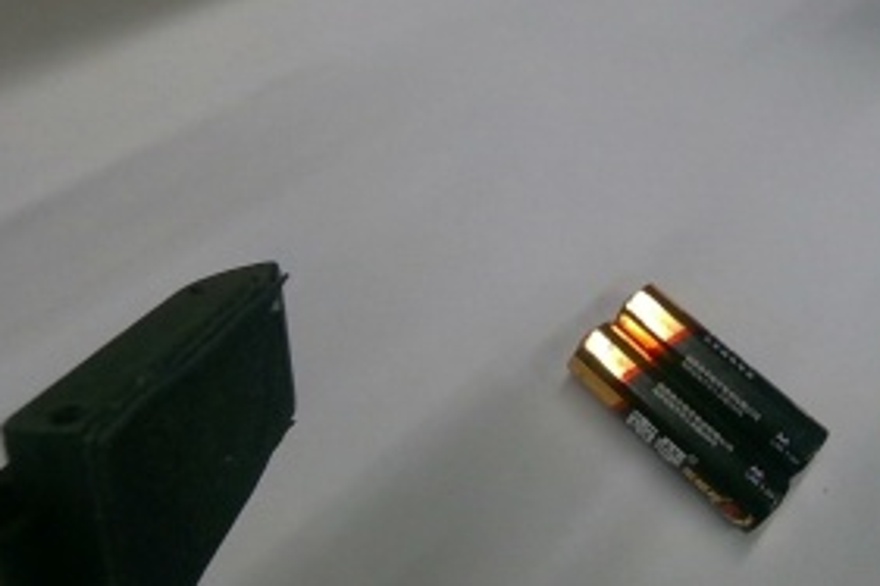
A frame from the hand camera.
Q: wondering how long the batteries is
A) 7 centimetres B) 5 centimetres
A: B
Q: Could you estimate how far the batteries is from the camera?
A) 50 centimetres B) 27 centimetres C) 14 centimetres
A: C
